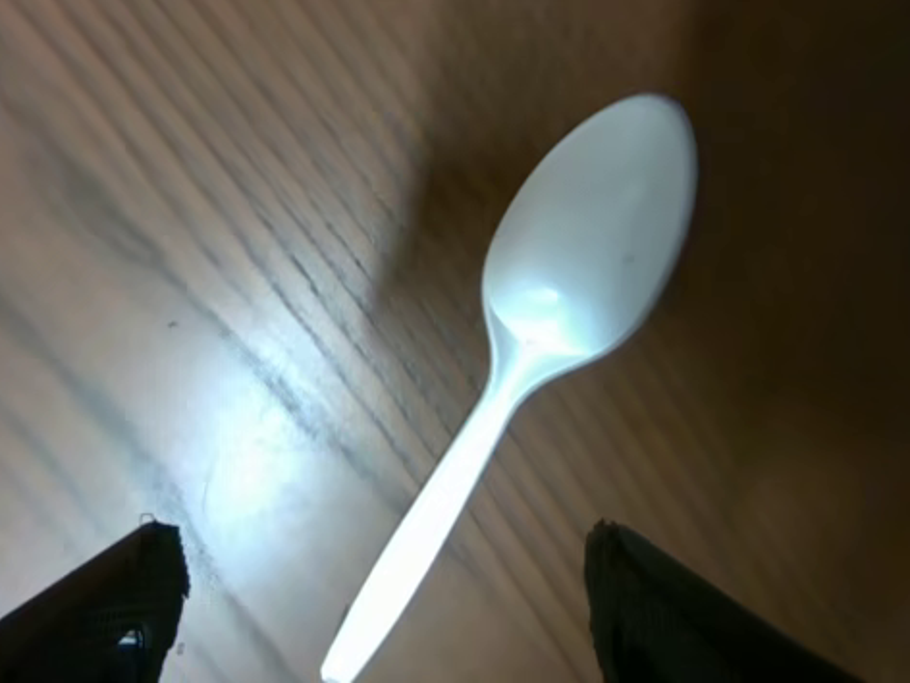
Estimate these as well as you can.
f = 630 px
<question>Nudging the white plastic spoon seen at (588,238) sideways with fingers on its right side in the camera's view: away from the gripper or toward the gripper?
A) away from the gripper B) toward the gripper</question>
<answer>B)</answer>
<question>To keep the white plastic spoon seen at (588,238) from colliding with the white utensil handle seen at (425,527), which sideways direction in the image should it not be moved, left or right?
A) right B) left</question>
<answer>B)</answer>
